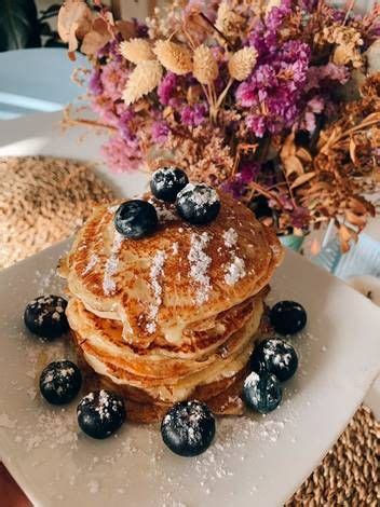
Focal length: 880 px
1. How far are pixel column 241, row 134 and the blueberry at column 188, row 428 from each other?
115 mm.
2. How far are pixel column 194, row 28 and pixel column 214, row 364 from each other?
122 mm.
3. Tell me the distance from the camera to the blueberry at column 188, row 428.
280 mm.
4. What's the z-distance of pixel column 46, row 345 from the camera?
314 mm.
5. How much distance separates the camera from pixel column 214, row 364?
301 mm.
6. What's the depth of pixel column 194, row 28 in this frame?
320 mm.
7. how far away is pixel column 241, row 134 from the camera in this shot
332 mm.
